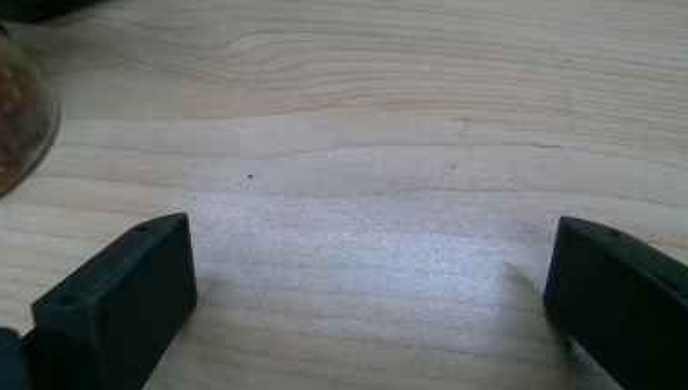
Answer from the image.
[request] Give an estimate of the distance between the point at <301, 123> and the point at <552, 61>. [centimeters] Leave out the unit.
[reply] 11.5
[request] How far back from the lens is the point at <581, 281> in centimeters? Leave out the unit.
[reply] 8.5
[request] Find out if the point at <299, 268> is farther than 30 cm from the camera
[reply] No.
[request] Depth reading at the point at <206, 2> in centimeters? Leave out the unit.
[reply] 20.4
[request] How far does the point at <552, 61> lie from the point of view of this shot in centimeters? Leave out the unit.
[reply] 17.8
